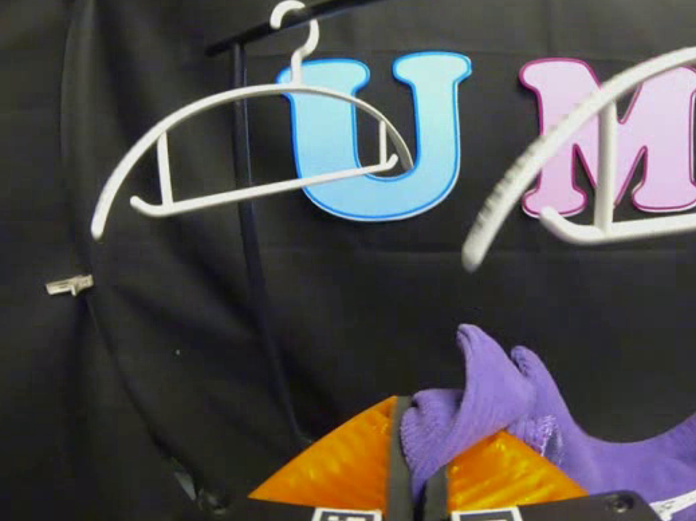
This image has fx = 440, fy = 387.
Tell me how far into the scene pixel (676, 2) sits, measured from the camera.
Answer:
~45 cm.
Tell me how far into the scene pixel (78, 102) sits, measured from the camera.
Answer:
~71 cm.
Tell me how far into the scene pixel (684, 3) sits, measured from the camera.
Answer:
~44 cm.
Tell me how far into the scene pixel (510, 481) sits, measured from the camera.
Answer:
~9 cm.
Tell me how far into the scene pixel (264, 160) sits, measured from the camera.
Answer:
~71 cm.
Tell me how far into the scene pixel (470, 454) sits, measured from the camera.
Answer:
~11 cm.
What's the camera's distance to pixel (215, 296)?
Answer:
~85 cm.
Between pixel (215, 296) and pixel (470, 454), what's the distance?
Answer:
~81 cm.
